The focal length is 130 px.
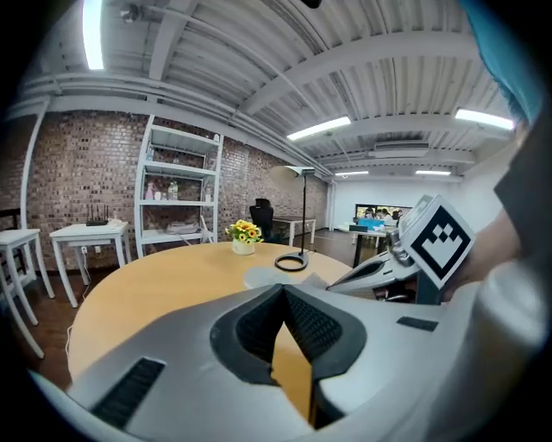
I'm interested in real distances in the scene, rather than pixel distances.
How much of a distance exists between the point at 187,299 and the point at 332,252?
3.307 m

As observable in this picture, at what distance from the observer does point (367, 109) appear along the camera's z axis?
188.6cm

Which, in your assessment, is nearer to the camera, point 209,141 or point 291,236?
point 209,141

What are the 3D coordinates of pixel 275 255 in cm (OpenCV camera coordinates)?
(-1.8, 21.0, 73.0)

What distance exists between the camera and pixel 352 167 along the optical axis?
547.7cm

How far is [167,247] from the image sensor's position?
183.1cm

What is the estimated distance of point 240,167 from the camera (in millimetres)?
2759

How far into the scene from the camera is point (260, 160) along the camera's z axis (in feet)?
10.411

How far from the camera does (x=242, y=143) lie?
2.717m

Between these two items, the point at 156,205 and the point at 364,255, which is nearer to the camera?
the point at 156,205

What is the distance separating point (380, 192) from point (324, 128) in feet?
16.525

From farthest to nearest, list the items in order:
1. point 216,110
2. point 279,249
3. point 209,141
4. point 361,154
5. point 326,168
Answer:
point 326,168 > point 361,154 > point 216,110 > point 209,141 > point 279,249

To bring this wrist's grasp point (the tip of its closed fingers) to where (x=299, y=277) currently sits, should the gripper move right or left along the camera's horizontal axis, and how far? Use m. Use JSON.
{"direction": "right", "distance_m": 0.074}

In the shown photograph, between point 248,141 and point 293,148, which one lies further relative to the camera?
point 293,148

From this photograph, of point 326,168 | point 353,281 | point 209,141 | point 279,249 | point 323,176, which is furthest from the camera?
point 323,176

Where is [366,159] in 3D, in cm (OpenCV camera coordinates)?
(292.6, -195.3, 366.5)

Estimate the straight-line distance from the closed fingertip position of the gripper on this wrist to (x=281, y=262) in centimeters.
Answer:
54.2

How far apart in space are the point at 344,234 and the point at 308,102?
535.1cm

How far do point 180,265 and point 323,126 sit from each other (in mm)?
2577

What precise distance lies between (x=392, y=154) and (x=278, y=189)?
11.500 feet

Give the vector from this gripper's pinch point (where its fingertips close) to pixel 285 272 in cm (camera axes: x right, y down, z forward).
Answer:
(1.9, 17.4, 41.6)

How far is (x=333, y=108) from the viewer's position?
2.101m

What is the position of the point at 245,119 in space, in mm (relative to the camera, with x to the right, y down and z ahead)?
(-658, -1951, 2201)

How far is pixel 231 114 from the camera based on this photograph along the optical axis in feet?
6.540

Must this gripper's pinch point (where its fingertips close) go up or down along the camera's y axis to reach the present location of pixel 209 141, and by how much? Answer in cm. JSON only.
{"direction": "up", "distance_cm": 113.0}

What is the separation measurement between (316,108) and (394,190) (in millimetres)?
5214

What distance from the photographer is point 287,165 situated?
4008mm
